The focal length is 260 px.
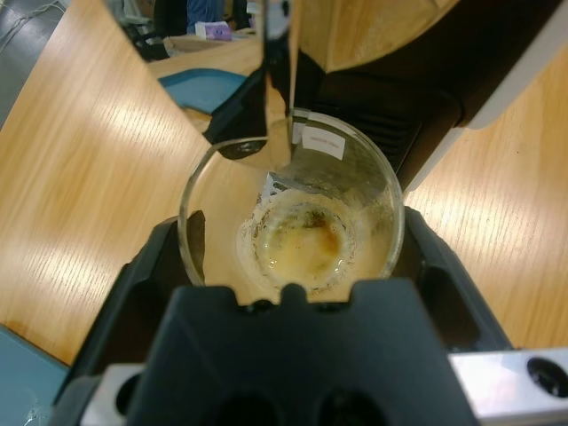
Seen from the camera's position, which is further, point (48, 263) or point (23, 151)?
point (23, 151)

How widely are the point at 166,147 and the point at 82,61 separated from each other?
0.511 feet

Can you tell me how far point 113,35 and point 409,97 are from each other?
336 mm

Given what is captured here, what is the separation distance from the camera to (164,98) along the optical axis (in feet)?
0.783

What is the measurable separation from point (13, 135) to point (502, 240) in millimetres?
453

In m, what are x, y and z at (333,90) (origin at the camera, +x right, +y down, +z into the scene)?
(0.012, -0.038, 0.071)

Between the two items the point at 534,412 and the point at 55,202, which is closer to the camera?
the point at 534,412

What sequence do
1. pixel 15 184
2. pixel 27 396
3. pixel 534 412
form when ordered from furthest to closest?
pixel 15 184
pixel 27 396
pixel 534 412

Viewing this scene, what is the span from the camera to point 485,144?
18.0cm

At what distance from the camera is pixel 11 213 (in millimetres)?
248

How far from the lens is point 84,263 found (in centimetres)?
22.2

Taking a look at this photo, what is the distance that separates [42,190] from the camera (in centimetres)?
24.6

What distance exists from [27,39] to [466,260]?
2.366 meters

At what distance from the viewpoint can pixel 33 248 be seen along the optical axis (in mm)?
235

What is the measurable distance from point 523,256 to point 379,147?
0.138 meters

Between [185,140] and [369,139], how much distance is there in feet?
0.605

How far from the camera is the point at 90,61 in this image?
0.266m

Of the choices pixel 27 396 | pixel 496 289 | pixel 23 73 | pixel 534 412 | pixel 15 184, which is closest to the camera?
pixel 534 412

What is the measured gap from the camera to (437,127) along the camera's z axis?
0.077 meters

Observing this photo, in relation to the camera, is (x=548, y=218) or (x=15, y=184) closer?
(x=548, y=218)

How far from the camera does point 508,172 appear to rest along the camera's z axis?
0.174 m

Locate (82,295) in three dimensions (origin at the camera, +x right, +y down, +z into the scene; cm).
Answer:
(-17.2, 5.4, 21.7)

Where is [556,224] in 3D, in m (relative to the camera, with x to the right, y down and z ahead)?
(0.168, -0.003, 0.163)
